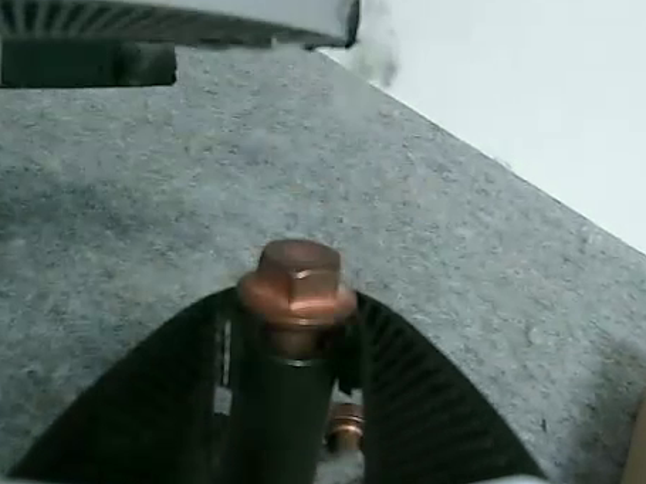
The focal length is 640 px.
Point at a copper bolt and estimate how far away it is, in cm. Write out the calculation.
Location: (347, 415)
Opposite edges: (345, 403), (345, 450)
Apparent size = 450 − 403 = 47 px
Physical size ≈ 1.8 cm
Distance from the camera = focal length × physical size / apparent size = 640 × 1.8 / 47 = 24.5 cm
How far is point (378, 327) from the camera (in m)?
0.12
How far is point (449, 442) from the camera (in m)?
0.09
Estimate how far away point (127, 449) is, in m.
0.08
